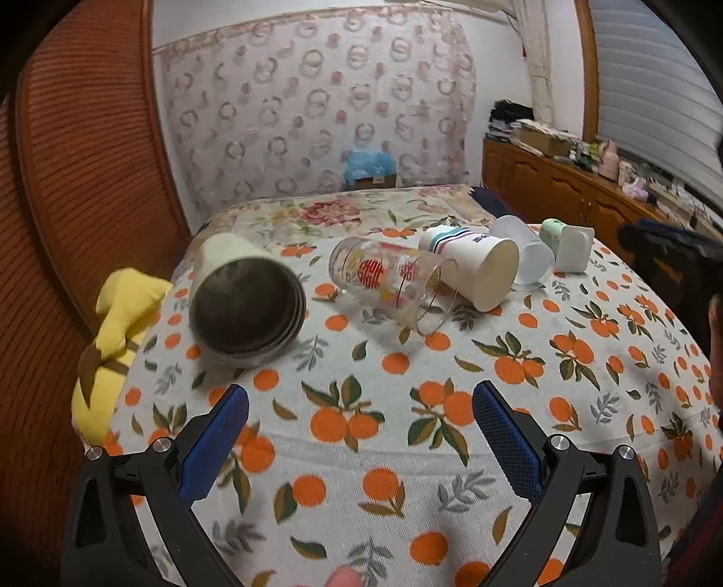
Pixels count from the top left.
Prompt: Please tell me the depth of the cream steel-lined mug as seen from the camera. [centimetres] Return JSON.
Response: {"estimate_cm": 24.4}

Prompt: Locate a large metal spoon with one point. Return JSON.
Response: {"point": null}

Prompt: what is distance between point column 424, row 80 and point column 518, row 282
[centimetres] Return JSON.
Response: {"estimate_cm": 206.2}

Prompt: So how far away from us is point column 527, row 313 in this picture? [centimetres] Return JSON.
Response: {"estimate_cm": 23.8}

